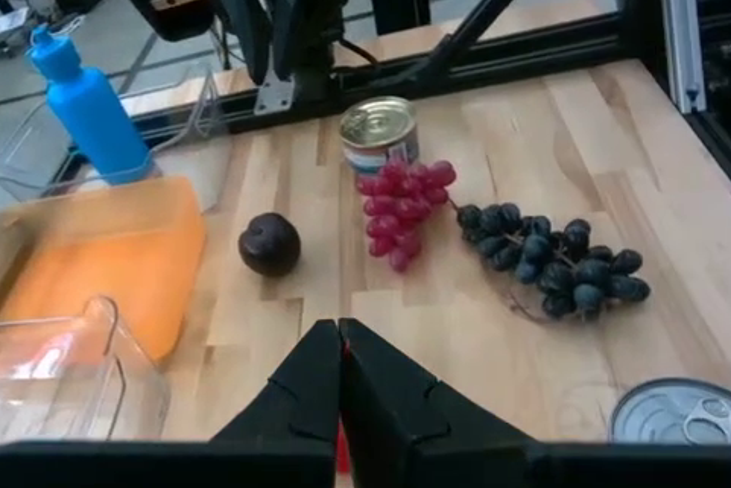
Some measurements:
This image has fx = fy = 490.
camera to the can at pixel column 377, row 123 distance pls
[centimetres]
52 centimetres, roughly.

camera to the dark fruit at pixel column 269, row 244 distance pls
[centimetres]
45 centimetres, roughly.

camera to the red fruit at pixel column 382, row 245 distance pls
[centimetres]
43 centimetres, roughly.

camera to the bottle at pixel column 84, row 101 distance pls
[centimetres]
56 centimetres, roughly.

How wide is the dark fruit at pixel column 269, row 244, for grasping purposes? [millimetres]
56 millimetres or so.

